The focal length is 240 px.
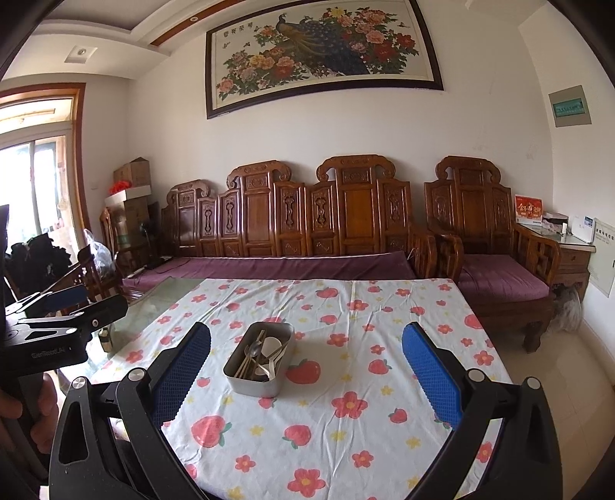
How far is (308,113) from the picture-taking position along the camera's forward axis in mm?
1424

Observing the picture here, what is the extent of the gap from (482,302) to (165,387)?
1.131 metres

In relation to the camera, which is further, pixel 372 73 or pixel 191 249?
pixel 191 249

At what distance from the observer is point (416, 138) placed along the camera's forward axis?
1.304 m

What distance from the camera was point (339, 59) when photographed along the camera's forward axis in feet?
3.949

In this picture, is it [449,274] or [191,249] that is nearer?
[449,274]

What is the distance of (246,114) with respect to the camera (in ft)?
4.971

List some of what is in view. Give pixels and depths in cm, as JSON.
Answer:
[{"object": "metal spoon", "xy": [254, 350], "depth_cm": 54.4}, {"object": "white cloth", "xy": [346, 434], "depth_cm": 33.0}]

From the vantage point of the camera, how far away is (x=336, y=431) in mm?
341

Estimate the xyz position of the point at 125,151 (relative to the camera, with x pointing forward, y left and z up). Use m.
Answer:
(1.854, 2.017, 1.199)

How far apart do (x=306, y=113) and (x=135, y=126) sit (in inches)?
76.64

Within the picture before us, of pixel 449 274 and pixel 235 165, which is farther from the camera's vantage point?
pixel 235 165

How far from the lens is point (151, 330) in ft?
2.192

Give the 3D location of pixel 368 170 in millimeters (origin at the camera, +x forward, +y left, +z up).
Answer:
(1422, -404, 578)

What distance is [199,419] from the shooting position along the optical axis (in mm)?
366

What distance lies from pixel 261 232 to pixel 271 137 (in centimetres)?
70.5

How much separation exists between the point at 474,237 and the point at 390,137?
2.843 ft

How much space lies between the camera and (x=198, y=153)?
67.48 inches
